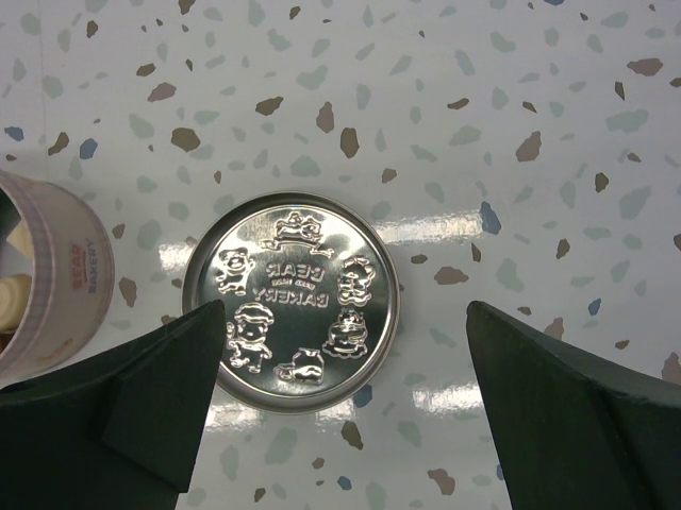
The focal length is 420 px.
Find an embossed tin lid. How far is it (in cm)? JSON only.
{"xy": [299, 270], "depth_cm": 27.1}
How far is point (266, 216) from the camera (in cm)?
27.4
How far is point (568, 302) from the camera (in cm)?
26.0
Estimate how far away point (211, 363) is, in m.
0.134
